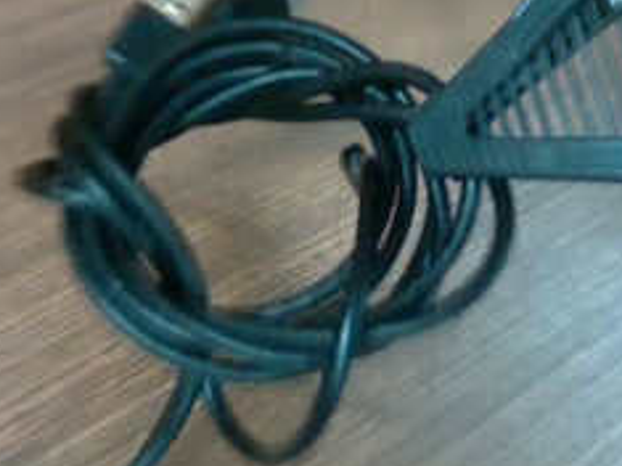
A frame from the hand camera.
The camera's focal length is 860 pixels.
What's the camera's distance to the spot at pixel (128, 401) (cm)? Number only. 30.1
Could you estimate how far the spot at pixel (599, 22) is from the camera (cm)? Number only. 18.1
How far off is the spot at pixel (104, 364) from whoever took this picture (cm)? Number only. 30.3
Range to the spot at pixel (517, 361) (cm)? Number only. 33.7
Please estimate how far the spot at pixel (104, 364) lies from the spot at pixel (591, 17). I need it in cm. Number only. 19.8
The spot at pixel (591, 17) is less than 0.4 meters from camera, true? yes
